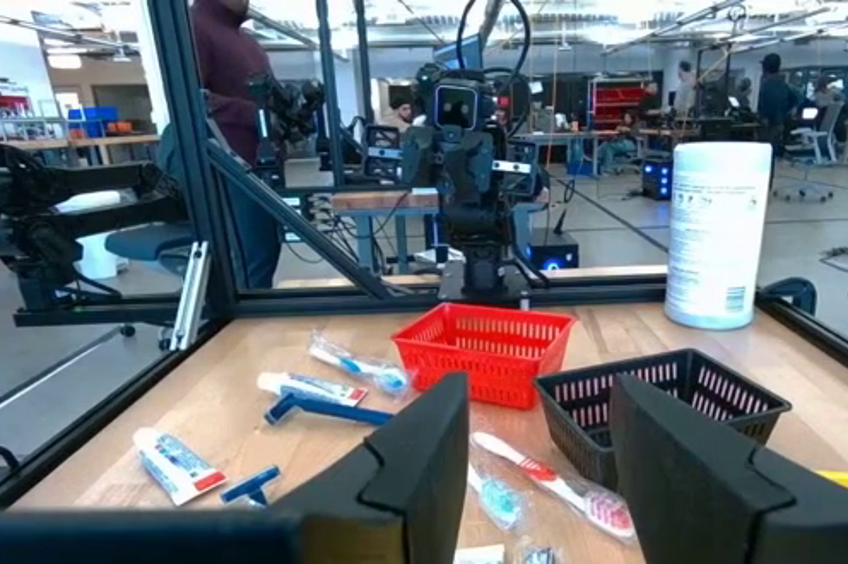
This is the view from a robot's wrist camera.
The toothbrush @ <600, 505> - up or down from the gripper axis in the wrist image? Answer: down
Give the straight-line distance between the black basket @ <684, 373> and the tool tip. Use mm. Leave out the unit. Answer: 399
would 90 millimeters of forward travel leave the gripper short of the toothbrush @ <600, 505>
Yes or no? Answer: yes
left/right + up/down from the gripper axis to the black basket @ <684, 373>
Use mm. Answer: right by 153, then down by 167
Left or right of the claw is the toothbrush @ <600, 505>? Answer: right
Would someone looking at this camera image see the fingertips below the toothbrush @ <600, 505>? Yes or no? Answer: no
